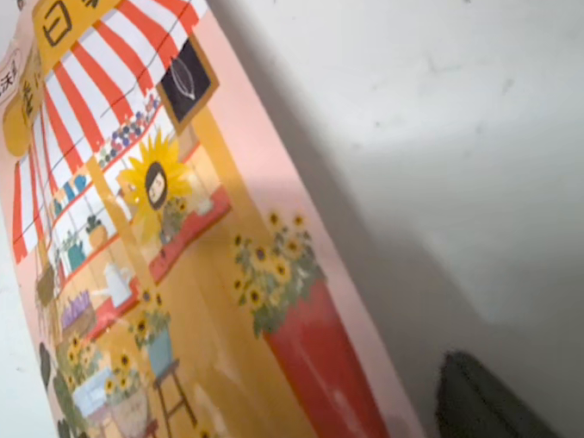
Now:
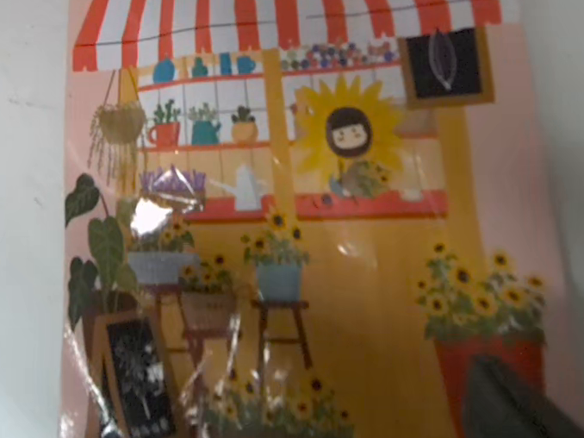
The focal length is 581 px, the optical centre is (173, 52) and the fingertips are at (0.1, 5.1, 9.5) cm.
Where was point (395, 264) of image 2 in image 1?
[213, 277]
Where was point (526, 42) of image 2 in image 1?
[217, 18]
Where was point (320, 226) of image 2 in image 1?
[167, 280]
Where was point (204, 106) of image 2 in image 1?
[68, 234]
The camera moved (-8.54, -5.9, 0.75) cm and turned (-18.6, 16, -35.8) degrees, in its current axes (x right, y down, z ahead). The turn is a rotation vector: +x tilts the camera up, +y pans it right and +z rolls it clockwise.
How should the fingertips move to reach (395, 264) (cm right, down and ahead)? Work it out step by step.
Same point in image 1: (213, 277)
Lens distortion: small
Without the rotation = (213, 277) rotated by (18.6, -16, 35.8) degrees = (-21, 26)
Parallax in x = -21 - 395 = -416 px
Pixels from centre = -21 - 173 = -194 px
Depth = (focal length * move right - pixels from centre * move ahead) / parallax = (581 * (-8.54) - (-194) * 0.75) / (-416) = (-4961.74 - (-145.5)) / (-416) = -4816.24 / (-416) = 11.6 cm
Right of the camera ~ 4.4 cm
Down from the camera ~ 4.0 cm
Offset = (right, down, depth) - fingertips = (4.4, 4.0, 11.6) - (0.1, 5.1, 9.5) = (4.3, -1.1, 2.1) cm
Between the fingers? no
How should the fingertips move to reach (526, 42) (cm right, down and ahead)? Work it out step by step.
Same point in image 1: (217, 18)
Lens distortion: small
Without the rotation = (217, 18) rotated by (18.6, -16, 35.8) degrees = (134, -188)
Parallax in x = 134 - 526 = -392 px
Pixels from centre = 134 - 173 = -39 px
Depth = (focal length * move right - pixels from centre * move ahead) / parallax = (581 * (-8.54) - (-39) * 0.75) / (-392) = (-4961.74 - (-29.25)) / (-392) = -4932.49 / (-392) = 12.6 cm
Right of the camera = (x - centre x) * depth / focal length = (526 - 173) * 12.6 / 581 = 7.7 cm
Down from the camera = (y - centre y) * depth / focal length = (42 - 52) * 12.6 / 581 = -0.2 cm
Offset = (right, down, depth) - fingertips = (7.7, -0.2, 12.6) - (0.1, 5.1, 9.5) = (7.6, -5.3, 3.1) cm
Between the fingers? no
